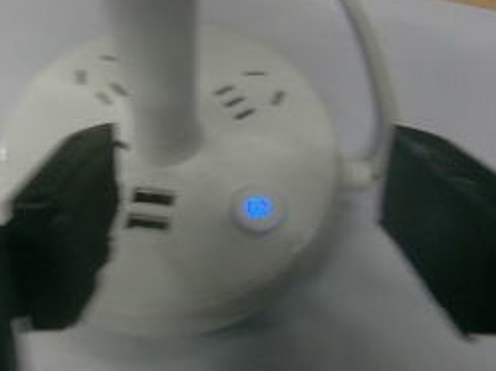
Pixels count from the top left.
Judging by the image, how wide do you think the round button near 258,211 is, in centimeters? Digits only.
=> 1.6
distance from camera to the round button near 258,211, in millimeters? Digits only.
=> 134
